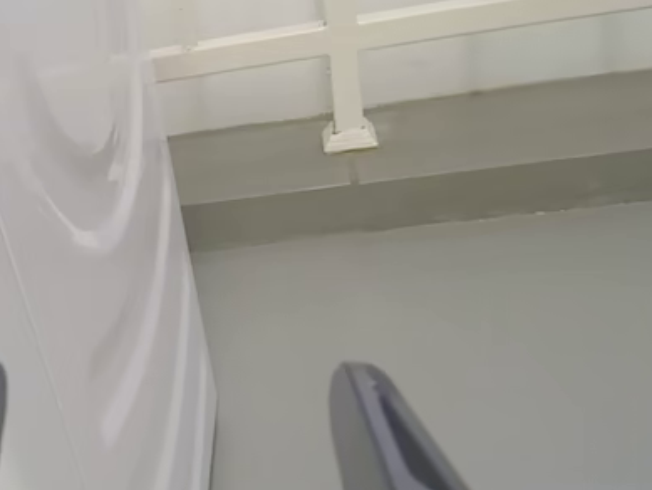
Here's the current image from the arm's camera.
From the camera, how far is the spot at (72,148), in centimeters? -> Approx. 37.3 centimeters
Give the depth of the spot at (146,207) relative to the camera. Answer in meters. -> Approx. 0.522 meters
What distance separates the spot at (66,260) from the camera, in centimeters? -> Approx. 34.8 centimeters
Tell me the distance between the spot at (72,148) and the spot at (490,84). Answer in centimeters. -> Approx. 85.9 centimeters
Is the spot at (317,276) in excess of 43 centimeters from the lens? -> Yep
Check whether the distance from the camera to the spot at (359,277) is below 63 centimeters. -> Nope
